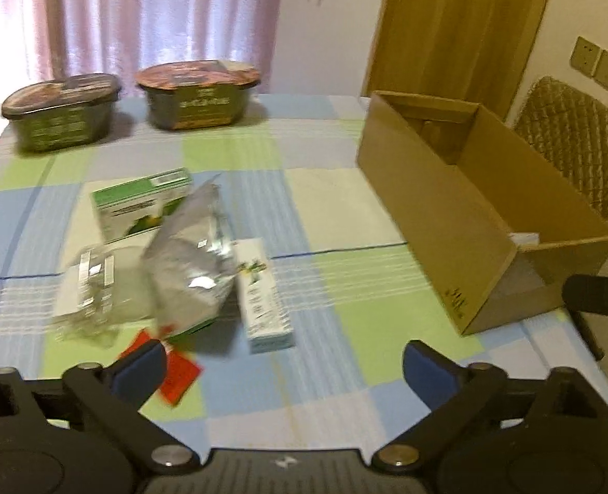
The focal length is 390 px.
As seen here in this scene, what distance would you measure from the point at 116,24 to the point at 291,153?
1.18 m

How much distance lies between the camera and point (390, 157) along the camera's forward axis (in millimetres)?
502

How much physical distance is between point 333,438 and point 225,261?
0.598ft

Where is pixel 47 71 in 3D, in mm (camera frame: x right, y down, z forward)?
(-1001, -701, 1164)

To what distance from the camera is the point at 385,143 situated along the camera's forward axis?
0.51m

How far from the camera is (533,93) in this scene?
83.2 cm

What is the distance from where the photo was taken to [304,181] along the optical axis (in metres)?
0.55

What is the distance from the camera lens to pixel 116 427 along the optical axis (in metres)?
0.07

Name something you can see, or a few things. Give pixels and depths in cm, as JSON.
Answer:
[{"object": "foil pouch", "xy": [190, 267], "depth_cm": 32.8}, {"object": "green carton", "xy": [138, 203], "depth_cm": 40.0}]

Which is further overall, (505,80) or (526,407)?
(505,80)

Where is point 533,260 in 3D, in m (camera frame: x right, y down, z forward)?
(0.219, 0.013, 0.322)

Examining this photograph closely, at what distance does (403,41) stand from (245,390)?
792mm

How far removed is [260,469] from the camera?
57 millimetres

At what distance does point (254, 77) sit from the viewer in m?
0.60

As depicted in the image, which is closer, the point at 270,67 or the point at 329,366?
the point at 329,366

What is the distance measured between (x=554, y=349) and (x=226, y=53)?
1551 millimetres

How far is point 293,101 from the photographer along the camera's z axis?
0.76 metres

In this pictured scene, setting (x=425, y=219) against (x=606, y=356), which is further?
(x=606, y=356)
